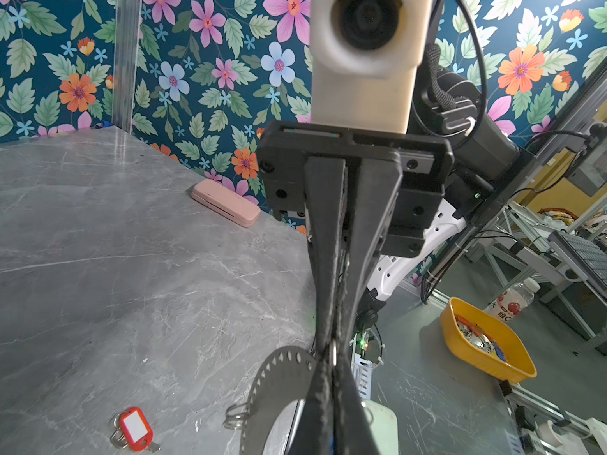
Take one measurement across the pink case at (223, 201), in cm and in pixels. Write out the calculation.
Physical size ~ 16.6 cm
Endpoints: (195, 185), (255, 220)
Apparent size = sqrt((255 - 195)**2 + (220 - 185)**2) = 69 px
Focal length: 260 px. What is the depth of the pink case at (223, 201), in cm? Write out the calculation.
Distance from the camera = focal length * physical size / apparent size = 260 * 16.6 / 69 = 62.6 cm
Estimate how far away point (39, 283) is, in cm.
37.6
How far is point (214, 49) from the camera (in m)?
0.653
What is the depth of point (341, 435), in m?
0.062
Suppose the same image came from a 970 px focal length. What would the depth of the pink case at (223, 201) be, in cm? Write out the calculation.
Distance from the camera = focal length * physical size / apparent size = 970 * 16.6 / 69 = 233.4 cm
